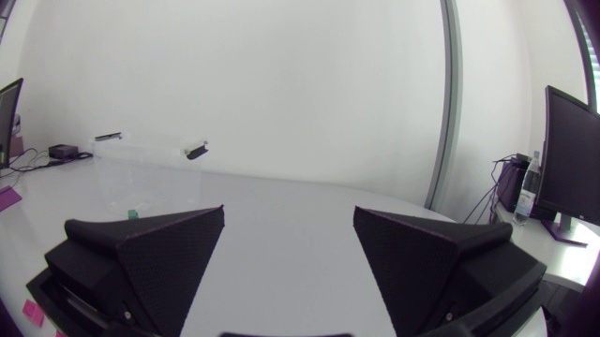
[INFO] camera depth of the spot at pixel [171, 25]: 663 millimetres.
[INFO] camera depth of the spot at pixel [433, 16]: 684 millimetres.
[INFO] camera depth of the spot at pixel [435, 149]: 824 millimetres.
[INFO] camera depth of the spot at pixel [166, 21]: 655 millimetres.
[INFO] camera depth of the spot at pixel [388, 101]: 774 millimetres.
[INFO] camera depth of the spot at pixel [137, 137]: 491 millimetres.
